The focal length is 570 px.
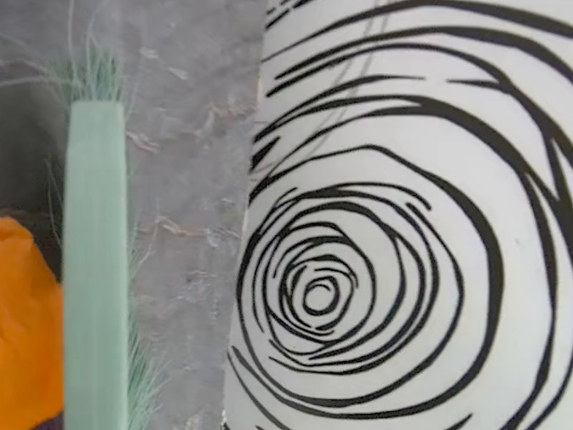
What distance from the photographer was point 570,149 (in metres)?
0.31

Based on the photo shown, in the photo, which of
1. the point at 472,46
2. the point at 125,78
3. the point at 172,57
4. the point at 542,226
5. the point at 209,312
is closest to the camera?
the point at 125,78

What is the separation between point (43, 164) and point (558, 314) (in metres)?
0.23

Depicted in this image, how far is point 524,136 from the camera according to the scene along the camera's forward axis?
31.4cm

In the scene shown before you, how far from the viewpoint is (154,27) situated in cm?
21.4

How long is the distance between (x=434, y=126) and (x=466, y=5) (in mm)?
53

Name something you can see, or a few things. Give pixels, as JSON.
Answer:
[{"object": "pale green brush", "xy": [95, 345]}]

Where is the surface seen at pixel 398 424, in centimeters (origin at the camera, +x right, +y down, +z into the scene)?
(5.3, 9.9, 30.6)

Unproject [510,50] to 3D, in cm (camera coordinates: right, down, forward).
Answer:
(9.2, -6.5, 32.3)

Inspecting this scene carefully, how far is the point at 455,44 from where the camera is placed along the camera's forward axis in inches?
13.12

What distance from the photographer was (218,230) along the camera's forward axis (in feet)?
0.85

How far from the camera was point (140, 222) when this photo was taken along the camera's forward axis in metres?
0.21

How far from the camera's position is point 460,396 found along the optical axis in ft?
0.98

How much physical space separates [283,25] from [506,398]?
219mm

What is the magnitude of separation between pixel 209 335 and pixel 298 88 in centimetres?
15.8

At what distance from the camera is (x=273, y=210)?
1.155 feet

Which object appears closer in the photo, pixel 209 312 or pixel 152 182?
pixel 152 182
